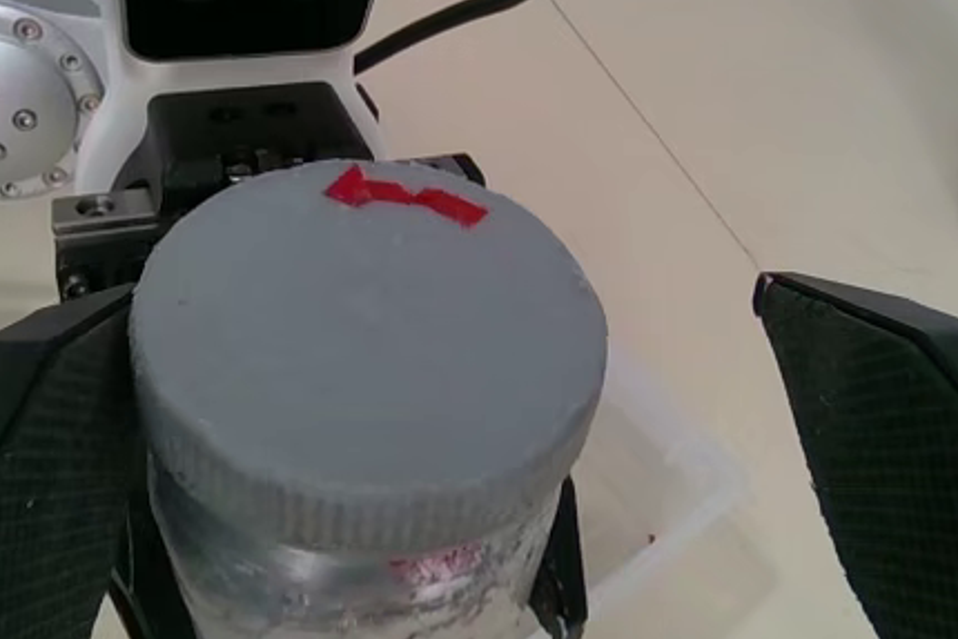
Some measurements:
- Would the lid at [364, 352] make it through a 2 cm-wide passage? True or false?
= False.
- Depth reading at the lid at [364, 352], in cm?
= 8.2
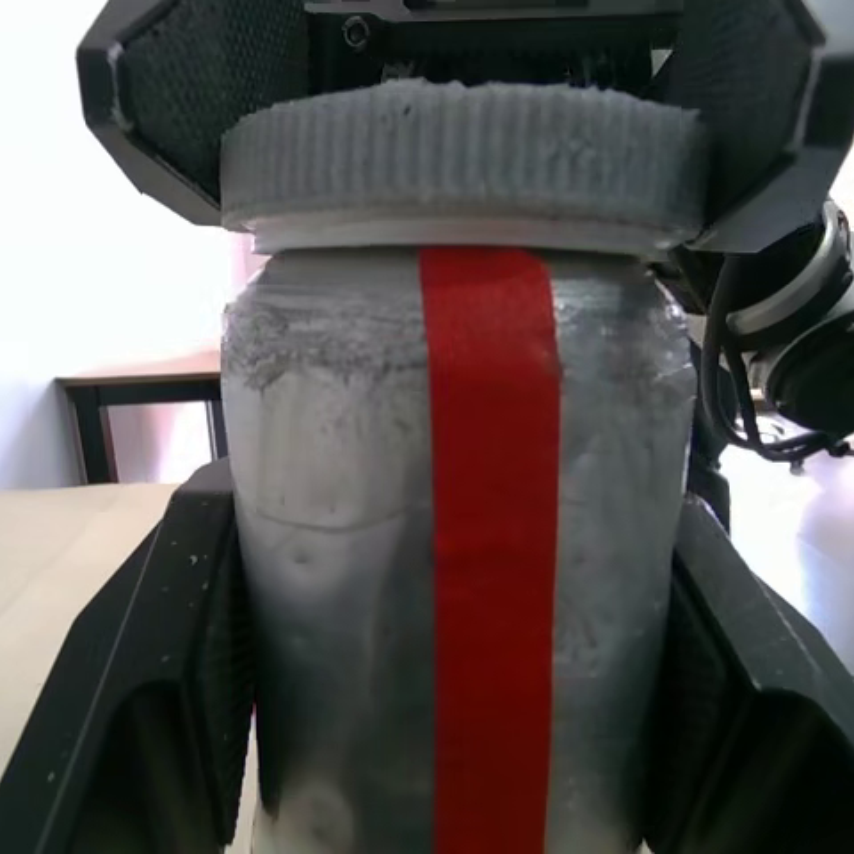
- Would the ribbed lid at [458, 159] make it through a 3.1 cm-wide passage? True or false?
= True.
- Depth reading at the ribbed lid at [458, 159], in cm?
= 5.6
